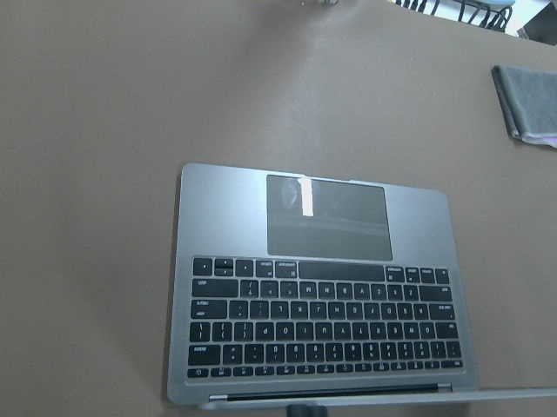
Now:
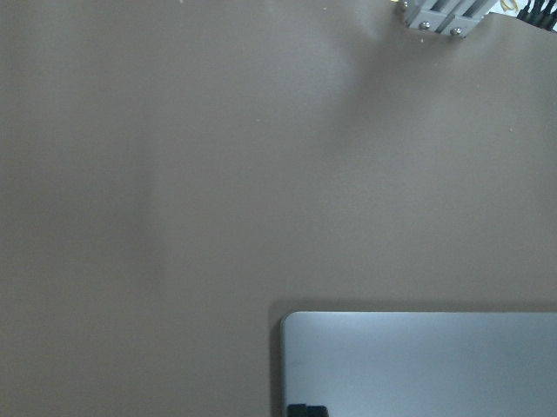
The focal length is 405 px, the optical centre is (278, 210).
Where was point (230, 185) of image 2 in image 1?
[154, 83]
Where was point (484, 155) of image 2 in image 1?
[346, 81]
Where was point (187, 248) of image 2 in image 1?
[121, 119]
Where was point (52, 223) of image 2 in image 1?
[24, 94]
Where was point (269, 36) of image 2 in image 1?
out of view
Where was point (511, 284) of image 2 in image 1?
[361, 165]
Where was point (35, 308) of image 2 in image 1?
[9, 145]
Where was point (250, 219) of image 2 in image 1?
[167, 105]
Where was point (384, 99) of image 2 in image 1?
[272, 39]
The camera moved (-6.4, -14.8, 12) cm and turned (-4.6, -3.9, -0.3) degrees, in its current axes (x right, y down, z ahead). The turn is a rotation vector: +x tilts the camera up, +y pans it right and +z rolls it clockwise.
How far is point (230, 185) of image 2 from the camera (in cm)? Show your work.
In image 1: (154, 83)
Lens distortion: small
With the camera's turn undone = (154, 83) rotated by (4.6, 3.9, 0.3) degrees = (181, 48)
Disparity in y = 48 - 185 = -137 px
Pixels from centre = 48 - 210 = -162 px
Depth = (focal length * move down - pixels from centre * move ahead) / disparity = (405 * (-14.8) - (-162) * 12) / (-137) = (-5994 - (-1944)) / (-137) = -4050 / (-137) = 29.6 cm
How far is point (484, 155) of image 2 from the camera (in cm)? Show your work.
In image 1: (346, 81)
Lens distortion: small
With the camera's turn undone = (346, 81) rotated by (4.6, 3.9, 0.3) degrees = (378, 42)
Disparity in y = 42 - 155 = -113 px
Pixels from centre = 42 - 210 = -168 px
Depth = (focal length * move down - pixels from centre * move ahead) / disparity = (405 * (-14.8) - (-168) * 12) / (-113) = (-5994 - (-2016)) / (-113) = -3978 / (-113) = 35.2 cm
